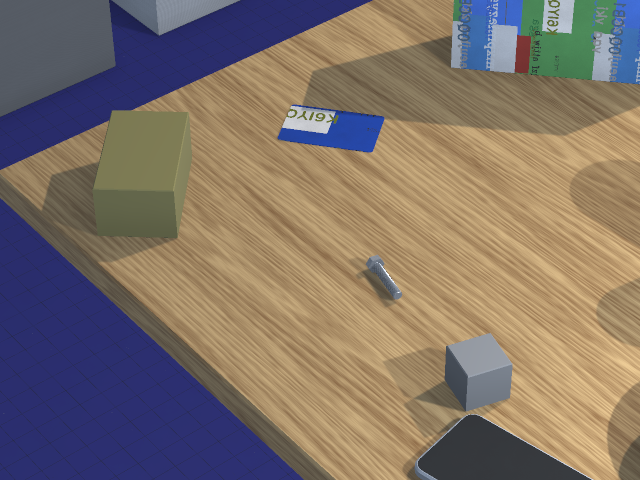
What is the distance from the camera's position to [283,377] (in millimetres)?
1353

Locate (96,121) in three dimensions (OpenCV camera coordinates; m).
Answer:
(-0.397, -0.211, 3.189)

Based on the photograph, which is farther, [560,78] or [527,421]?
[560,78]

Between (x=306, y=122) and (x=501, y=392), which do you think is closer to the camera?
(x=501, y=392)

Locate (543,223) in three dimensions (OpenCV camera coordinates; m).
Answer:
(0.185, -0.014, 1.488)

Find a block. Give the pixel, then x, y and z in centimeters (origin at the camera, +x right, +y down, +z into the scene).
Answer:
(478,372), at (11.5, 9.6, 130.3)

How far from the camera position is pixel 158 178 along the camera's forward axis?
4.786 ft

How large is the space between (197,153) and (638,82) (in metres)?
0.409

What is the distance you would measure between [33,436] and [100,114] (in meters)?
0.789

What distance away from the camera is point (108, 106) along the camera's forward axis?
10.574 ft

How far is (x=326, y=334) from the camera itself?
4.556ft

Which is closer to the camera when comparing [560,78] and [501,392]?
[501,392]

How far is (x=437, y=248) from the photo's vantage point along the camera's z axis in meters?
1.465

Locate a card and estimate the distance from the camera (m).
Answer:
[331,128], 1.591 m

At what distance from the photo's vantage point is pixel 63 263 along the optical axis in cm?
289.5

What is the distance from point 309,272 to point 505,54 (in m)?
0.330

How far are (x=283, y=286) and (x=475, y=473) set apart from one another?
251mm

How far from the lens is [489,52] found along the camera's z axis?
1.643 m

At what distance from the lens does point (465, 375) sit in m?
1.303
